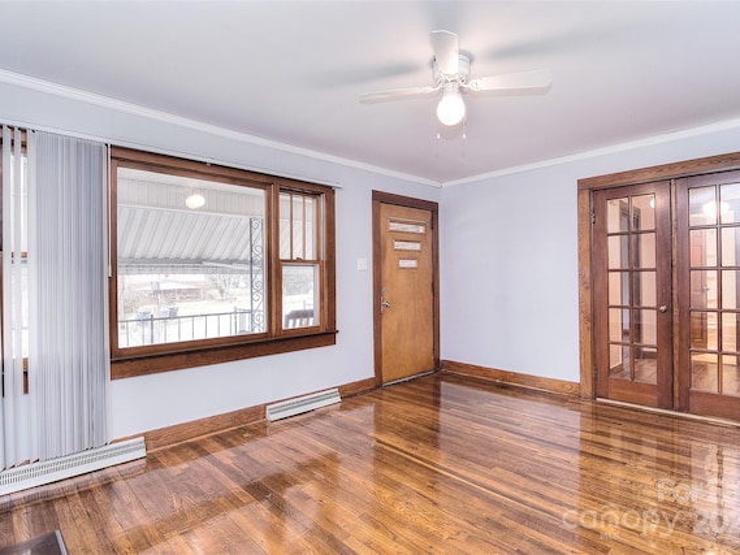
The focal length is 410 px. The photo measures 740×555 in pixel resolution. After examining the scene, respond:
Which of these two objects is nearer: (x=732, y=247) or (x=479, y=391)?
(x=732, y=247)

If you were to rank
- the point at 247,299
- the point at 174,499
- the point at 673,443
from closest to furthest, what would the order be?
1. the point at 174,499
2. the point at 673,443
3. the point at 247,299

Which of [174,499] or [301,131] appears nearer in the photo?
[174,499]

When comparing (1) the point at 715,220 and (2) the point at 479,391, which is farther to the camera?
(2) the point at 479,391

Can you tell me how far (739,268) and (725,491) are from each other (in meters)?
1.96

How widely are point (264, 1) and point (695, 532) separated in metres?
3.27

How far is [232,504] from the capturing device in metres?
2.31

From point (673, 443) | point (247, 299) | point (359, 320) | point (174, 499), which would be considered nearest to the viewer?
point (174, 499)

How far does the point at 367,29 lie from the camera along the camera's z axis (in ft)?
6.78

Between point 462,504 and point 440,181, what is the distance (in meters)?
4.03

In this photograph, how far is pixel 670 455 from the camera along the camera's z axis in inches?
111

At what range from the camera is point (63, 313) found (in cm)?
263

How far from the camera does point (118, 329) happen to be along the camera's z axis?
295 centimetres

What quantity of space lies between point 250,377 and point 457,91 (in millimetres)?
2805

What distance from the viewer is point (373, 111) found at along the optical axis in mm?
3080

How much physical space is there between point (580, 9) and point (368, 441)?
3000 millimetres

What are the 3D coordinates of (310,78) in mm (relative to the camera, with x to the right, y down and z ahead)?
(-379, -1262, 2588)

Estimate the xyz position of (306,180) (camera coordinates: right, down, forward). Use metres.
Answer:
(-0.62, -0.94, 3.95)

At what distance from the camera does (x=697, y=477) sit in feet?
8.18

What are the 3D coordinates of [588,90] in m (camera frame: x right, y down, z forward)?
(1.48, -1.26, 2.73)

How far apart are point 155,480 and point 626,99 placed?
4088mm

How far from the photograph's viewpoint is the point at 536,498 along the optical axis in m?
2.29

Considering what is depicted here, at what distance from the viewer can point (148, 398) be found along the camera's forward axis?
306 centimetres
